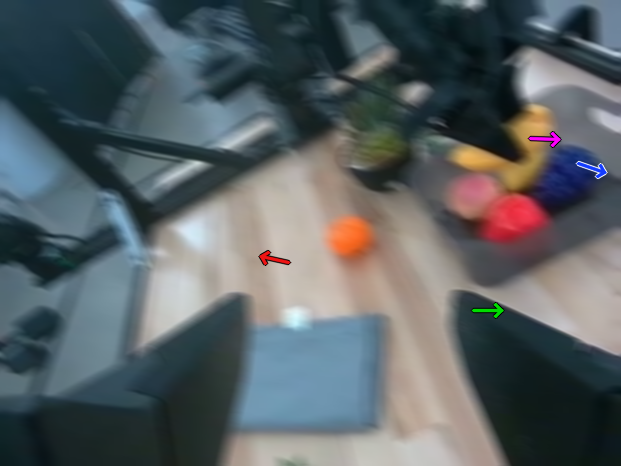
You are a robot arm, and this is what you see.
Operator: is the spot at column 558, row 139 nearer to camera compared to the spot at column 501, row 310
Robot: no
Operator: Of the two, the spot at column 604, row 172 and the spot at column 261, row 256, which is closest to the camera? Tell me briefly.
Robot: That would be the spot at column 604, row 172.
